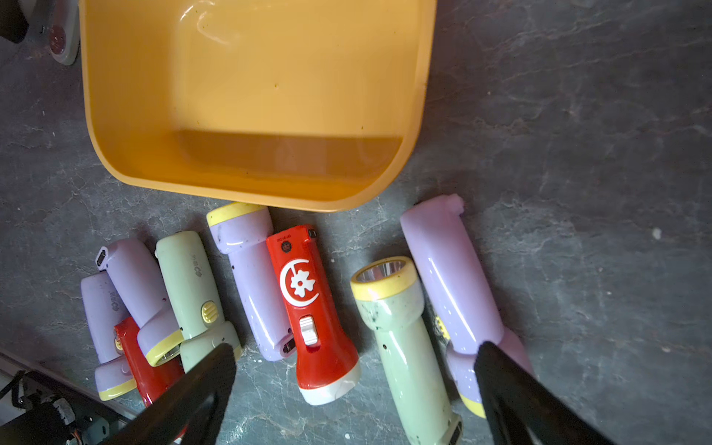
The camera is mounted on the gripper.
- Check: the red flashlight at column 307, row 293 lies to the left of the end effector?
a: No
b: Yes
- b
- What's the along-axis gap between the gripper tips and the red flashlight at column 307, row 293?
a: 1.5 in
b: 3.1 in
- b
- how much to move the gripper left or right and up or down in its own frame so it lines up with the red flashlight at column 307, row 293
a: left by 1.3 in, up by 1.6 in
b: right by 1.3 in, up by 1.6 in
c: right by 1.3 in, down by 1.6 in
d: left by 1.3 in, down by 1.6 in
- d
